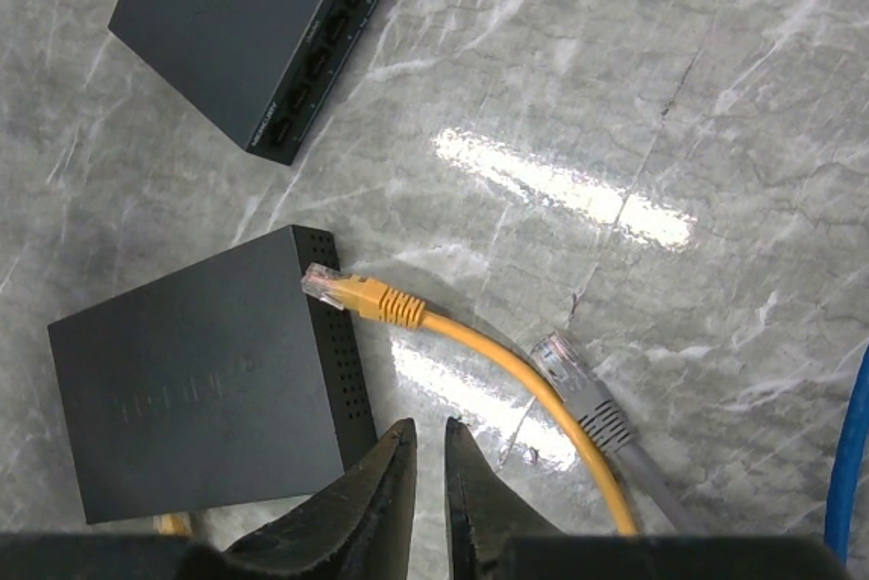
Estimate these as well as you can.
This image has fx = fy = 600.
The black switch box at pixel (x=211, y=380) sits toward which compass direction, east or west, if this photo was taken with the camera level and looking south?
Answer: East
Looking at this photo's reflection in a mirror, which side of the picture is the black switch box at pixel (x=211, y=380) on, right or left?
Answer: Right
